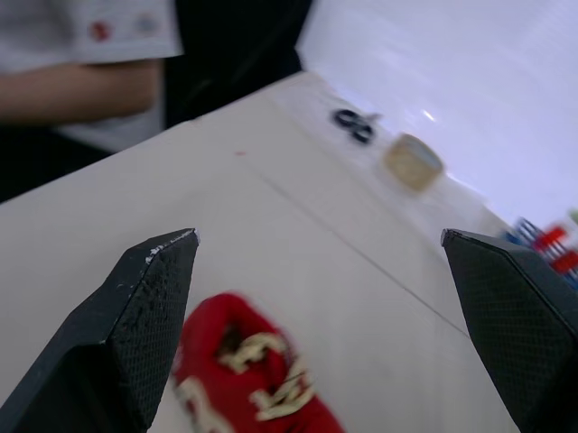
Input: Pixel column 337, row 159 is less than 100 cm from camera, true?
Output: yes
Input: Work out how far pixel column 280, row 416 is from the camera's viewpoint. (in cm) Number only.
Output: 18.4
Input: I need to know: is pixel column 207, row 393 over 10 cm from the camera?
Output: yes
